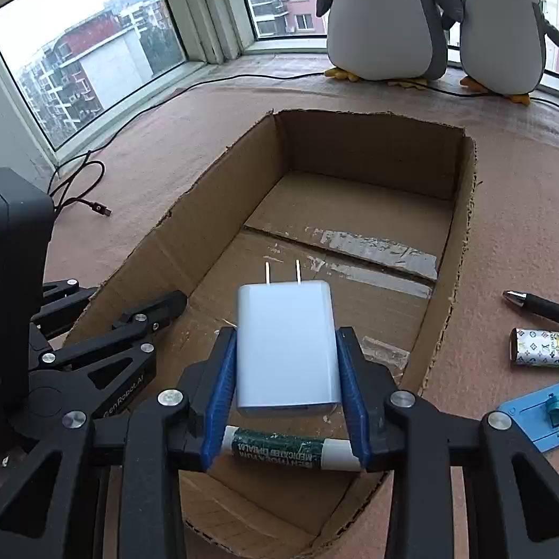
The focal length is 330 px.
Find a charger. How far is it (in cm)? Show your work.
Position in the image: (288, 351)
Edge pixels: (237, 341), (335, 336)
Size in pixels = √((335 - 237)² + (341 - 336)²) = 98 px
Physical size ≈ 3.4 cm
Depth = focal length × physical size / size in pixels = 330 × 3.4 / 98 = 11.4 cm
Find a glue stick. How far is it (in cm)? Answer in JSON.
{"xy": [292, 448], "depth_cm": 13.4}
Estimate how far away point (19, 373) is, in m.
0.09
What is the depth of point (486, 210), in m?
0.23
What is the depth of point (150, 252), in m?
0.20
